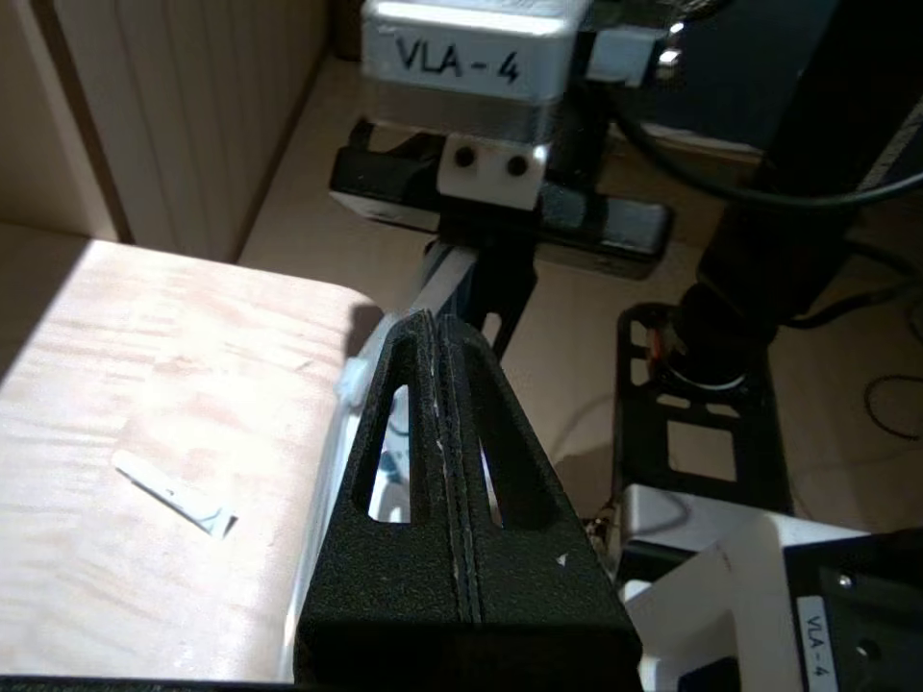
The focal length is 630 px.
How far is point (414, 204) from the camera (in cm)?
20.2
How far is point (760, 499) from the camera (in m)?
0.556
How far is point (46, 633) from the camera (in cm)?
29.7
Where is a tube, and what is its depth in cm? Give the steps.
Position in the image: (172, 492)
Edges: (118, 452), (228, 527)
Apparent size = √((228 - 118)² + (527 - 452)²) = 133 px
Physical size ≈ 7.4 cm
Depth = focal length · physical size / apparent size = 630 · 7.4 / 133 = 35.1 cm
